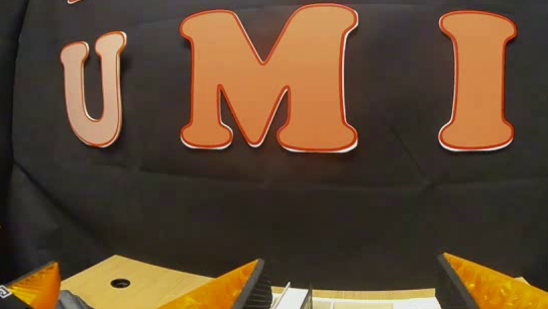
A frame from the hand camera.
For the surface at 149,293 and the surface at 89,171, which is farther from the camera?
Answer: The surface at 89,171.
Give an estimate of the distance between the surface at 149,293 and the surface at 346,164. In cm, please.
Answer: 57.9 cm.
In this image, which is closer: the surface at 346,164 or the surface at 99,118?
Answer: The surface at 346,164.
